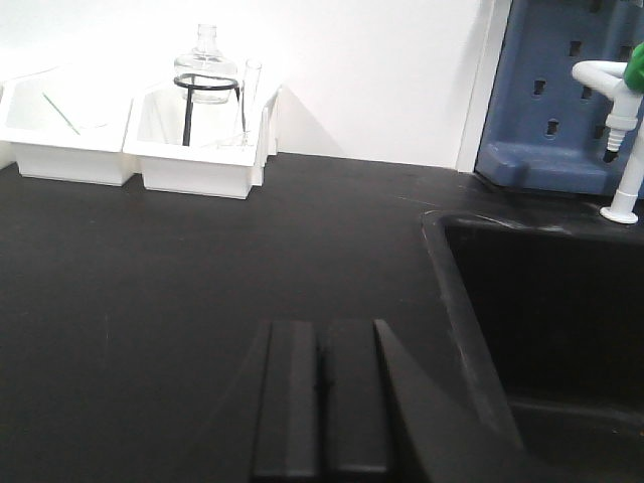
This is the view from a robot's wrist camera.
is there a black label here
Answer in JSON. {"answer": false}
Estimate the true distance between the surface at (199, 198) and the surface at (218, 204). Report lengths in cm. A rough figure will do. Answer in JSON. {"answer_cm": 3}
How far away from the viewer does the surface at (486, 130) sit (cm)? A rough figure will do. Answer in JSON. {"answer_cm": 77}
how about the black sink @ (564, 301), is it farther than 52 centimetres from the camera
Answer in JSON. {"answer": true}
